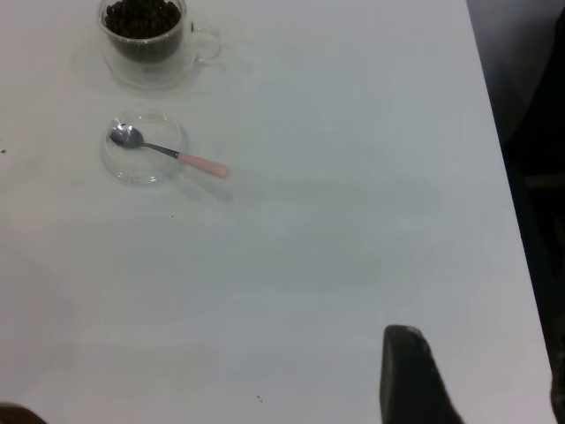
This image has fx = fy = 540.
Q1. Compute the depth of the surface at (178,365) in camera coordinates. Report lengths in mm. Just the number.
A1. 450

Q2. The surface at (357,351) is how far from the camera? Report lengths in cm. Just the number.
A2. 46.4

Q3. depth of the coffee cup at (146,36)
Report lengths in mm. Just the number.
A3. 545

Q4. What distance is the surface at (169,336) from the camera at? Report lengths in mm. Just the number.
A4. 461

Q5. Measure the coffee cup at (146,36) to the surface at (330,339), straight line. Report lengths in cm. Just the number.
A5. 34.8

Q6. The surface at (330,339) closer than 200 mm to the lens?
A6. No.

